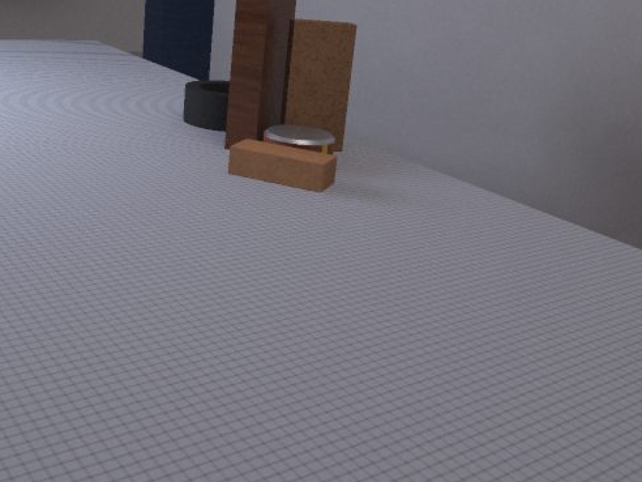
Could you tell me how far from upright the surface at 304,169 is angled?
About 0°
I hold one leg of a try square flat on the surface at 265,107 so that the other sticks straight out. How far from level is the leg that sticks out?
About 0°
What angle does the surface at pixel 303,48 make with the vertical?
About 0°
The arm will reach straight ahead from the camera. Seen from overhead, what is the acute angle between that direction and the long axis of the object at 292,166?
About 73°
